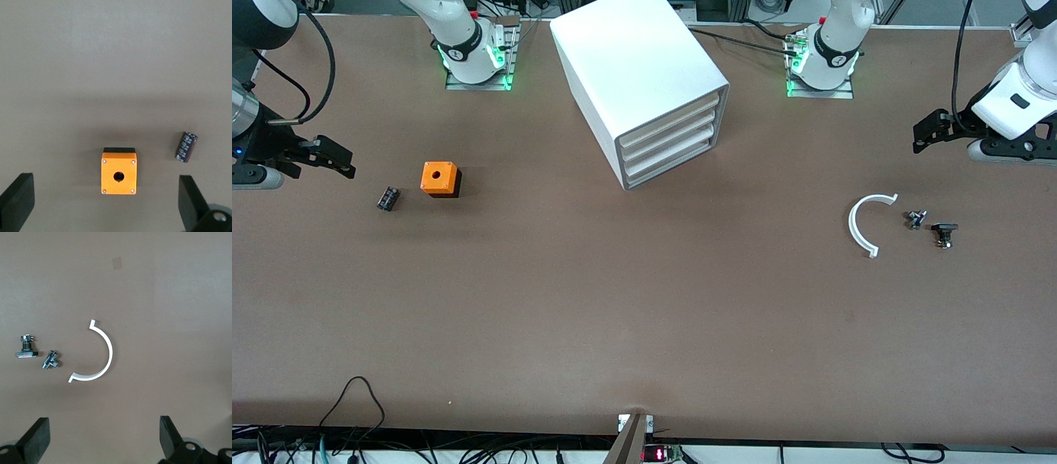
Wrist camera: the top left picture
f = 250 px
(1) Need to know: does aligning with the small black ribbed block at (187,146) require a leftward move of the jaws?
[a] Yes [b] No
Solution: [b]
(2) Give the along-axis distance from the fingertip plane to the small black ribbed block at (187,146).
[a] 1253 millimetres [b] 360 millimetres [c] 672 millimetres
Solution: [b]
